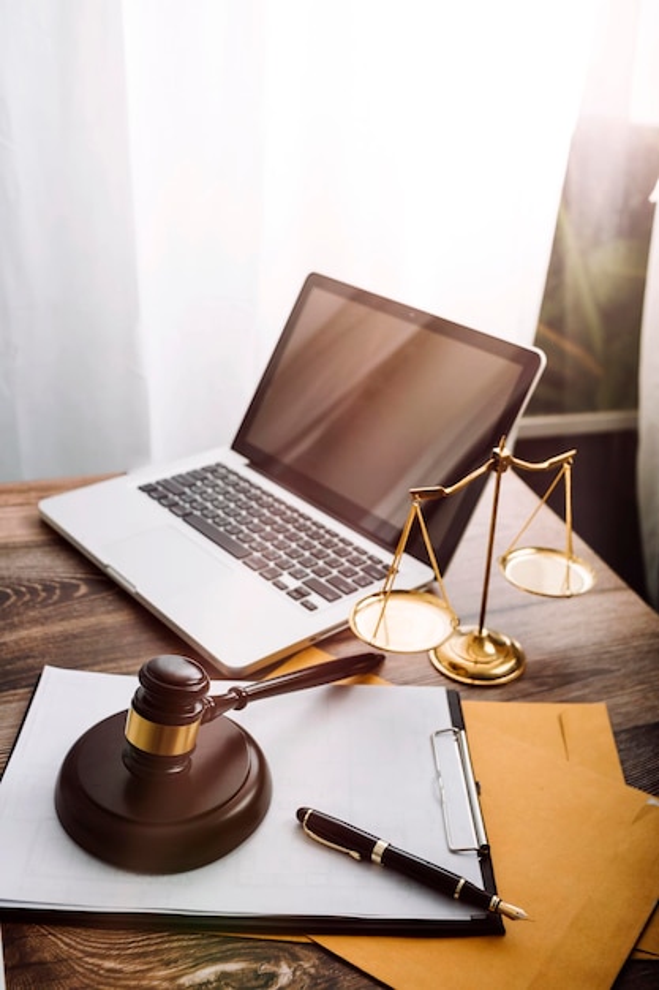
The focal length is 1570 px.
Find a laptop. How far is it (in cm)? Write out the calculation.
Location: (310, 478)
Edge pixels: (139, 601), (500, 340)
Apparent size = sqrt((500 - 139)^2 + (601 - 340)^2) = 445 px
Actual size ≈ 35.1 cm
Depth = focal length * actual size / apparent size = 1570 * 35.1 / 445 = 123.8 cm
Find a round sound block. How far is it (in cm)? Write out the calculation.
Location: (163, 801)
Edge pixels: (56, 805), (271, 793)
Apparent size = sqrt((271 - 56)^2 + (805 - 793)^2) = 215 px
Actual size ≈ 12.8 cm
Depth = focal length * actual size / apparent size = 1570 * 12.8 / 215 = 93.5 cm
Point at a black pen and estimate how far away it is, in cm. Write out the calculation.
Location: (400, 862)
Edge pixels: (297, 815), (527, 918)
Apparent size = sqrt((527 - 297)^2 + (918 - 815)^2) = 252 px
Actual size ≈ 14.8 cm
Depth = focal length * actual size / apparent size = 1570 * 14.8 / 252 = 92.2 cm
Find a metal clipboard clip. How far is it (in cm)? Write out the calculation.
Location: (459, 793)
Edge pixels: (446, 729), (470, 851)
Apparent size = sqrt((470 - 446)^2 + (851 - 729)^2) = 124 px
Actual size ≈ 7.7 cm
Depth = focal length * actual size / apparent size = 1570 * 7.7 / 124 = 97.5 cm
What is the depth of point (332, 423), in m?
1.292
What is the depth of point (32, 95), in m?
1.521
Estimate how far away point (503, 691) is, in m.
1.091
